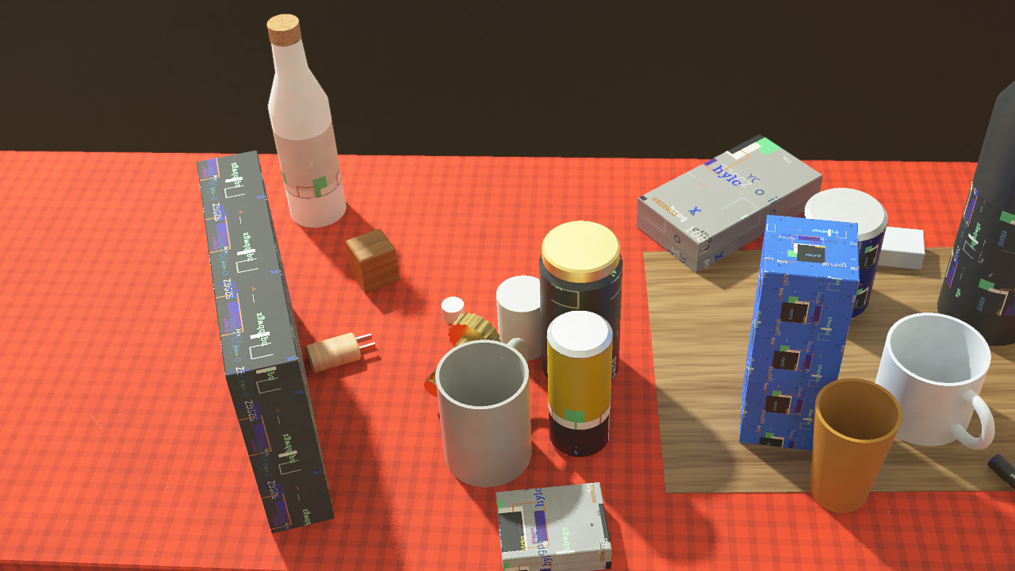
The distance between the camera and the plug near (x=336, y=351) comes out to 112.6 cm.
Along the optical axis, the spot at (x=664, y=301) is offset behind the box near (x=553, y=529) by 22.0 cm.
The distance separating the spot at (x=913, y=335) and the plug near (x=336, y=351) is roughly 52.0 cm.
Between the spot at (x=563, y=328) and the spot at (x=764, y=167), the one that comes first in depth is the spot at (x=563, y=328).
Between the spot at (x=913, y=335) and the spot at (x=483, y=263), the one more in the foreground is the spot at (x=913, y=335).
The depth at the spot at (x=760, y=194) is 123.3 cm.
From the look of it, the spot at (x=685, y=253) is 120.9 cm from the camera.
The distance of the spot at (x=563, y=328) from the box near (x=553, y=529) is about 16.0 cm.
